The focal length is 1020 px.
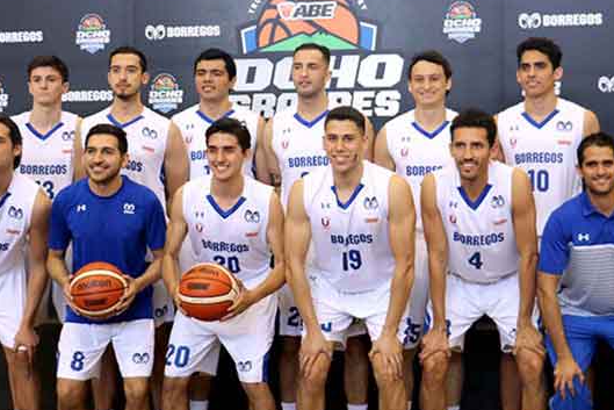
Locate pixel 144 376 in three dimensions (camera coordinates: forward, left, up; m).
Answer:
(4.45, 0.70, -0.74)

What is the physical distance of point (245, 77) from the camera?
5.63 m

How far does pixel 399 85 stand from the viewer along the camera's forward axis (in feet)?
18.0

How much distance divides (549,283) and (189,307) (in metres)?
1.44

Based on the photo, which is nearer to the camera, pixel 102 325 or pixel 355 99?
pixel 102 325

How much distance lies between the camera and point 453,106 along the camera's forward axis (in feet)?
17.9

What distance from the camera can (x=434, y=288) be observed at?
4268 millimetres

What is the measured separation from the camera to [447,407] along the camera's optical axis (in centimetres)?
460

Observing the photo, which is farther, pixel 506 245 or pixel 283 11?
pixel 283 11

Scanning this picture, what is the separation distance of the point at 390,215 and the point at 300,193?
397 mm

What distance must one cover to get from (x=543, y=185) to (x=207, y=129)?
157 cm

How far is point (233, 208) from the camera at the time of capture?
174 inches

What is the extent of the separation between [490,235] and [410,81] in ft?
2.93

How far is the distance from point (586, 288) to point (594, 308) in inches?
3.6

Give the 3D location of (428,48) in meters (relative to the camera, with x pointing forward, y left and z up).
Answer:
(5.46, -0.66, 0.84)

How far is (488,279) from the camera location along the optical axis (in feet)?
14.4

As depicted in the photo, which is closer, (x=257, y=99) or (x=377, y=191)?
(x=377, y=191)

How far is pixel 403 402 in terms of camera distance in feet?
14.1

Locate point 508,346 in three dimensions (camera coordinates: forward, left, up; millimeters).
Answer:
(4380, -866, -607)

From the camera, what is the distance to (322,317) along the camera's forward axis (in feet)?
14.4

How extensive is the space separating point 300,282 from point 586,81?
207 centimetres
